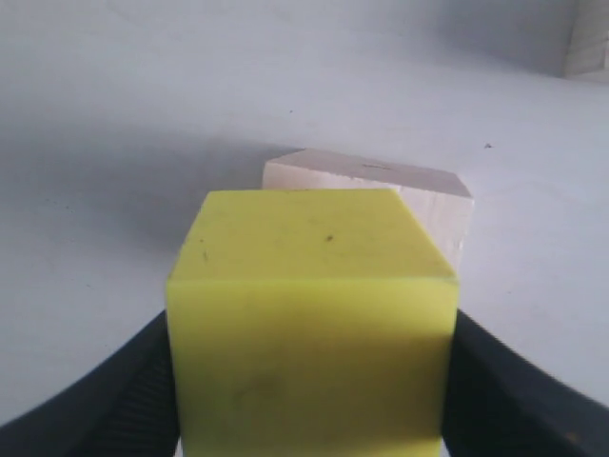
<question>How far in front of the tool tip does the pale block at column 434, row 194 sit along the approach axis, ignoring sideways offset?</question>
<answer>Roughly 6.2 centimetres.</answer>
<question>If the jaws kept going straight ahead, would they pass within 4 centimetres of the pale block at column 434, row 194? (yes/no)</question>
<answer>No.</answer>
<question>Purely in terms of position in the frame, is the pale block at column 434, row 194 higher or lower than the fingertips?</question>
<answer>Higher.</answer>
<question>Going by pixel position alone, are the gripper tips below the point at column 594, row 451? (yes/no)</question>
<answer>No.</answer>
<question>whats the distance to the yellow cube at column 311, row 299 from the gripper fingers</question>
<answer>Roughly 3.6 centimetres.</answer>
